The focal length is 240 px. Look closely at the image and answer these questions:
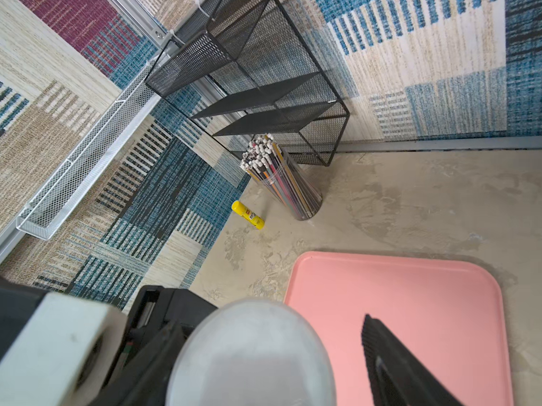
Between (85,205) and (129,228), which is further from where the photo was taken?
(129,228)

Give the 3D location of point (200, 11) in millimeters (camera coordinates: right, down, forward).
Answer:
(-128, -326, 436)

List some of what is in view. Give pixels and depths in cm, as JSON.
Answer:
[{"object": "translucent white lid", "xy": [250, 359], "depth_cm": 8.4}]

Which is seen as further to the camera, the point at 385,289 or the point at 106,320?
the point at 385,289

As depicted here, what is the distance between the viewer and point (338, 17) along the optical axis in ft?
1.23

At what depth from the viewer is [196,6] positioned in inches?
16.85

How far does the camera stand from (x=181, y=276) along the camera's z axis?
2.488 ft

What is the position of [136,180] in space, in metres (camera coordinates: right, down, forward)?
(-0.356, -0.056, 0.644)

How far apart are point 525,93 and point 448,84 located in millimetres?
93

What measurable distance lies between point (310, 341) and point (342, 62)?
0.47m

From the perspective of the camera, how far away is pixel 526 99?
33.7cm

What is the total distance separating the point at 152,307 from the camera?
6.53 inches

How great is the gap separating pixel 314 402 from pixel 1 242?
678 millimetres

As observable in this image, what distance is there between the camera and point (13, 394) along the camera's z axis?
0.07 meters

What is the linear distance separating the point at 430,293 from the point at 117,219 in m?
0.69

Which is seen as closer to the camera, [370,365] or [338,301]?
[370,365]

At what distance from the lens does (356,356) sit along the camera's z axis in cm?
34.8

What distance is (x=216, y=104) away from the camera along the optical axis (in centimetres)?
59.6
